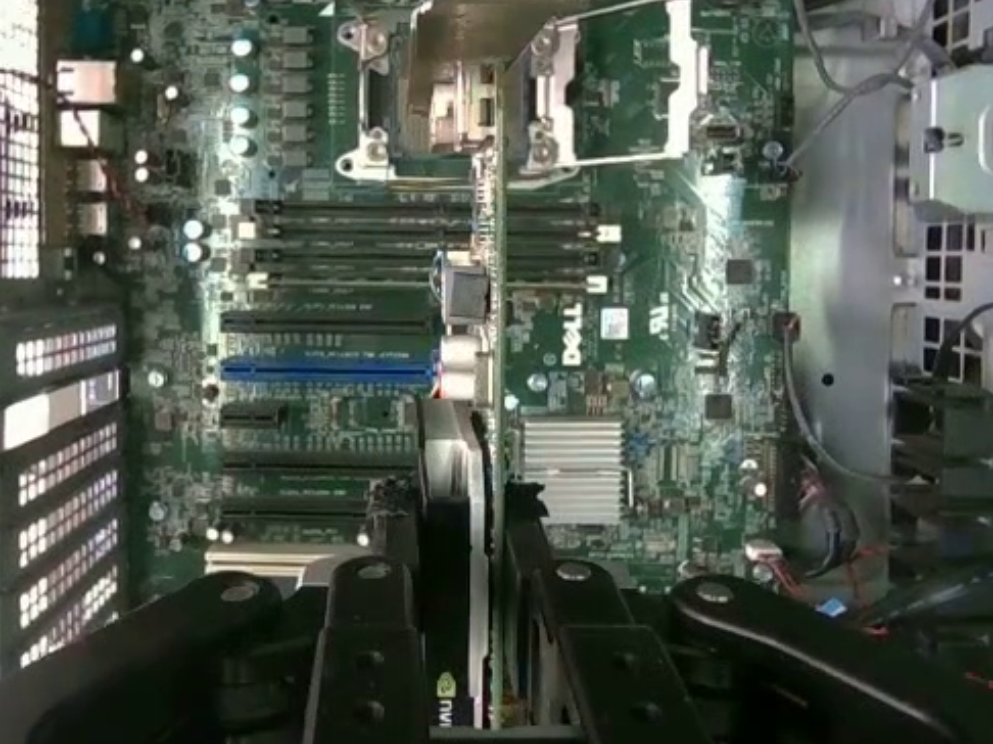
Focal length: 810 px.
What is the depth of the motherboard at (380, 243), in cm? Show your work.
Physical span ≈ 30.3 cm
Opposite edges: (76, 243), (787, 243)
Apparent span = 787 - 76 = 711 px
Distance = focal length × physical span / apparent span = 810 × 30.3 / 711 = 34.5 cm
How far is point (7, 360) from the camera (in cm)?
25.0
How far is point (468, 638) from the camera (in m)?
0.133
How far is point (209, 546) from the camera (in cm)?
35.2
